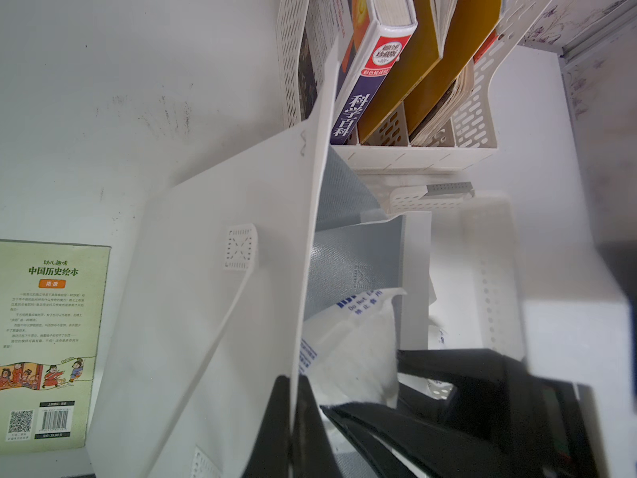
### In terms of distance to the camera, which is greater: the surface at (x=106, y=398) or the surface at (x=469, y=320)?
surface at (x=469, y=320)

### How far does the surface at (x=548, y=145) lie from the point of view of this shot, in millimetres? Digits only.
622

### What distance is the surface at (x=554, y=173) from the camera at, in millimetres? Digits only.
615

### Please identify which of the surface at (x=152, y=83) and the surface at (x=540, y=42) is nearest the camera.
surface at (x=152, y=83)

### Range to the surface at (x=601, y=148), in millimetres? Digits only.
696

